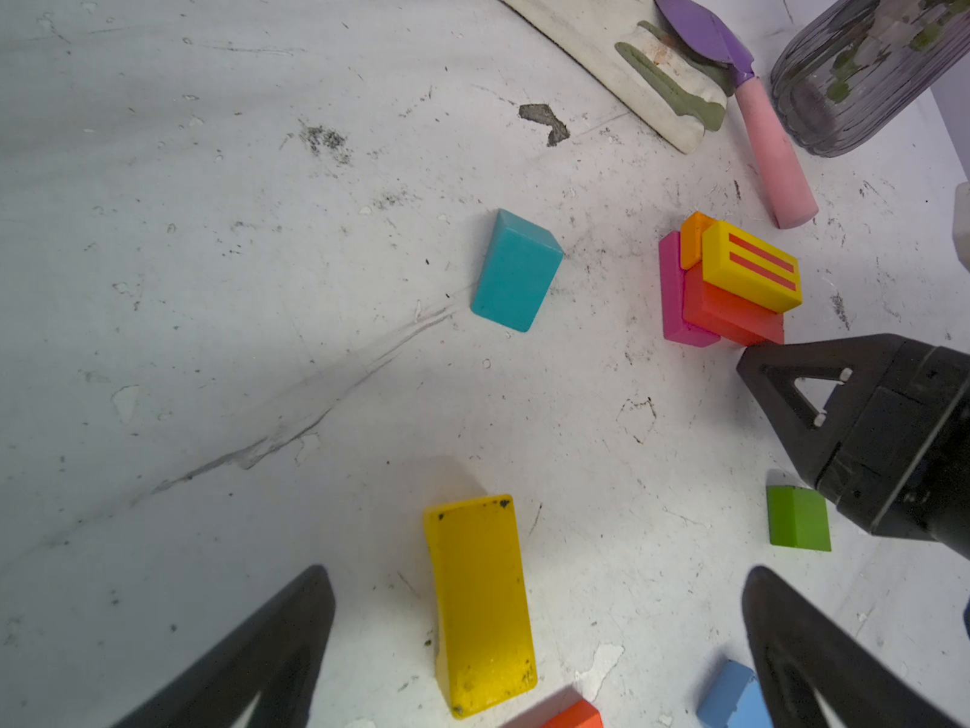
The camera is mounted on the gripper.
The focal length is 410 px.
Prompt: Asked to hand over the left-hand one of the two as seen in the picture, which would you give, the magenta block near 679,332 or the teal block near 525,256?
Response: the teal block

Prompt: Which sits closer to the frame's right border: the orange block near 716,309 or the teal block near 525,256?
Response: the orange block

Prompt: If a robot correctly reported which side of the magenta block near 679,332 the plain yellow block near 485,665 is on, what did it report, left or right?
Response: left

Prompt: Which word wrongly describes where the plain yellow block near 485,665 is relative to the orange block near 716,309, left or right?
Response: right

